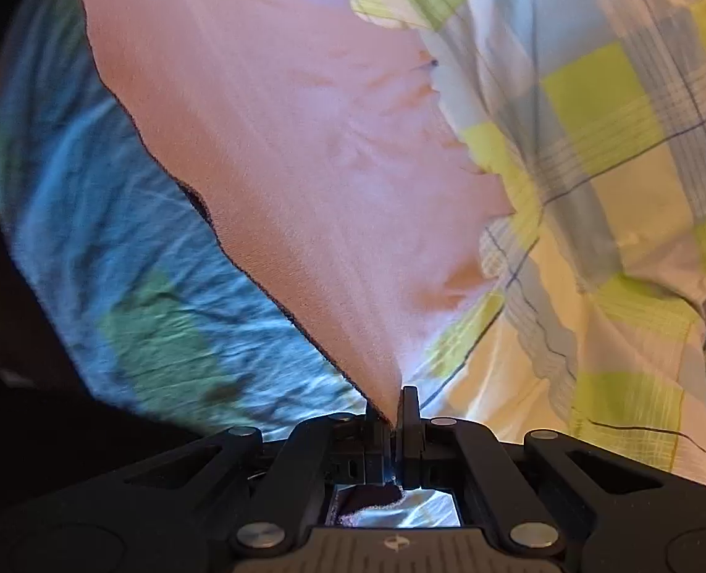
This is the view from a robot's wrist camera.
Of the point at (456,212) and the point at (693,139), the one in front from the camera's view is the point at (456,212).
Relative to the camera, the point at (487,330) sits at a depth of 0.379 m.
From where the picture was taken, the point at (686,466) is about 0.347 m away.
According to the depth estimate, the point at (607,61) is 0.541 m from the camera.
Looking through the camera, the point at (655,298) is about 0.618 m away.
